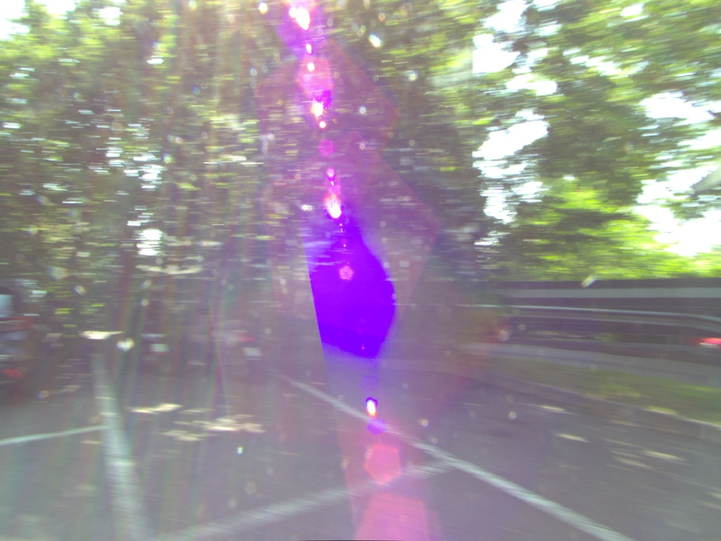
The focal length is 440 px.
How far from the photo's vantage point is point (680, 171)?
424 inches

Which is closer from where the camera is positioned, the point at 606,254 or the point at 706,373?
the point at 706,373

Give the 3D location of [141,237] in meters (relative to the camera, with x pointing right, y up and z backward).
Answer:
(-4.88, 0.71, -9.72)

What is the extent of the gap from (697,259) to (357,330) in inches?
625

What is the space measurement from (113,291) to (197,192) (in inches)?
109

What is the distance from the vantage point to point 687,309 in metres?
9.60

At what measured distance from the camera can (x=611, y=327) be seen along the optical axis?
1035 cm

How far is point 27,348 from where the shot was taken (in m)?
5.16

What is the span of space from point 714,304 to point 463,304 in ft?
18.8

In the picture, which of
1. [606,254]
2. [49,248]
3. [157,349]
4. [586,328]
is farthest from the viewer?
[606,254]

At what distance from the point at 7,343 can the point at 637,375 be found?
358 inches

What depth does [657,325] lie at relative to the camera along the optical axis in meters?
9.55

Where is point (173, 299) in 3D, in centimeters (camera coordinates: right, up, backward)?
(-355, -52, -827)

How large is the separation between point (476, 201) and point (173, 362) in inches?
229

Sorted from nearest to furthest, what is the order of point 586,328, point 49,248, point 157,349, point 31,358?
point 31,358
point 157,349
point 49,248
point 586,328

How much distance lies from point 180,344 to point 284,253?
296 cm

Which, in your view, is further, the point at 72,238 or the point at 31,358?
the point at 72,238

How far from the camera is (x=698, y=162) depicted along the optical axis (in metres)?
11.8

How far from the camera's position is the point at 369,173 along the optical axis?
5673 millimetres

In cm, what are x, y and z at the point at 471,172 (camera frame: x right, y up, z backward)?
(155, 132, -631)

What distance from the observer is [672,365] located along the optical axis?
27.3ft

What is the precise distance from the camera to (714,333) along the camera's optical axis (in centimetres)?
886

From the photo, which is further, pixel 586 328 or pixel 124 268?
pixel 586 328
